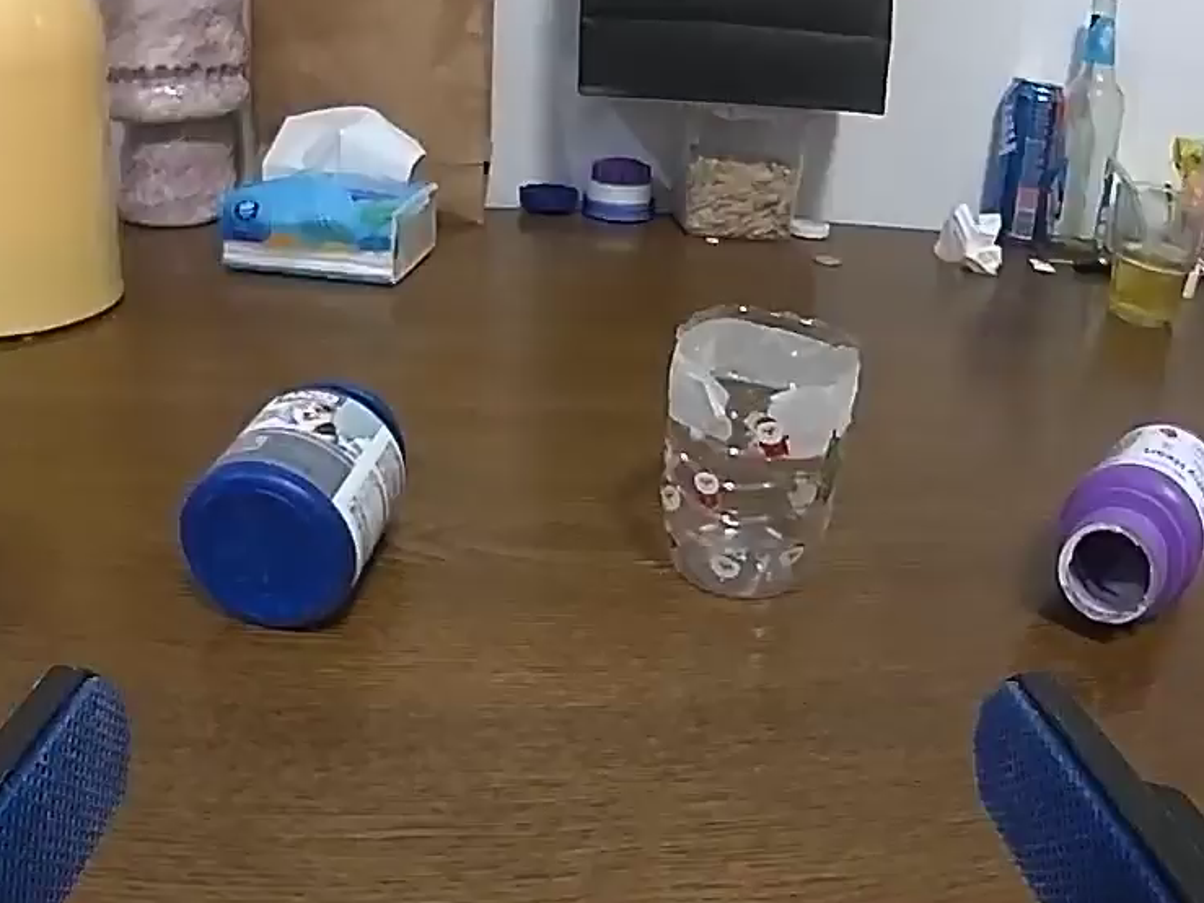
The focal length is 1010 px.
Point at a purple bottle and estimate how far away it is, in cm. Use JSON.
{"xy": [1139, 527], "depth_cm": 31.5}
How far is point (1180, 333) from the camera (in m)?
0.702
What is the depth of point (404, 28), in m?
0.794
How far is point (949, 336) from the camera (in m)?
0.650
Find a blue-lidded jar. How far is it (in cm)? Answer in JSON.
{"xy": [279, 533], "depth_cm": 31.2}
